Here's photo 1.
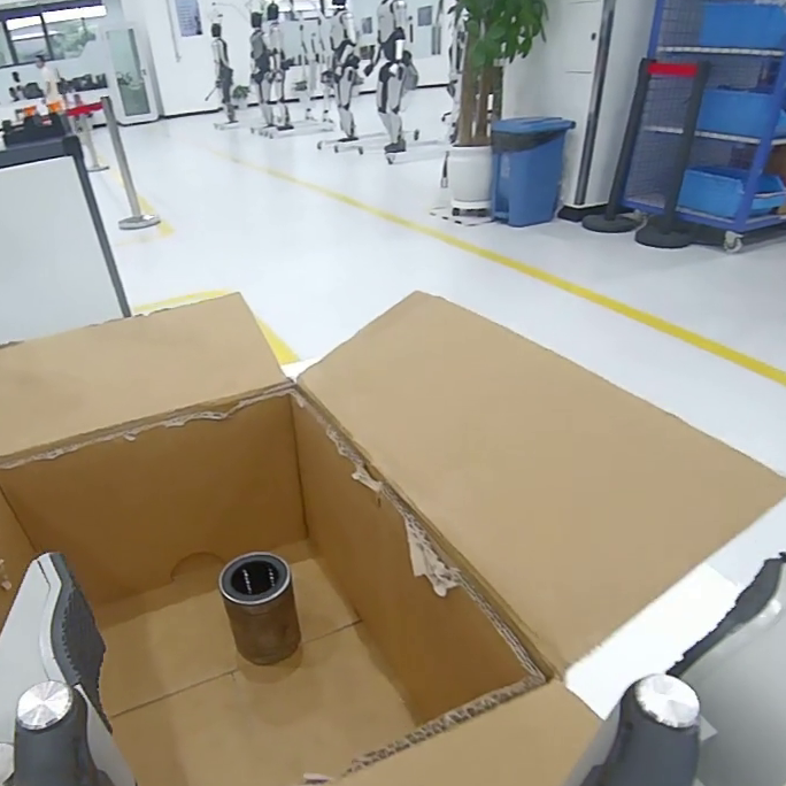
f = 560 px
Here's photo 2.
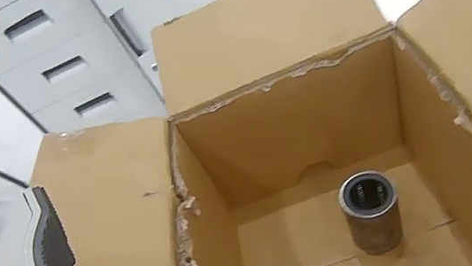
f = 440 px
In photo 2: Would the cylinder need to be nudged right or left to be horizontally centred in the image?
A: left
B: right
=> A: left
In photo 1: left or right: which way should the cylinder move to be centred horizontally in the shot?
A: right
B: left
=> A: right
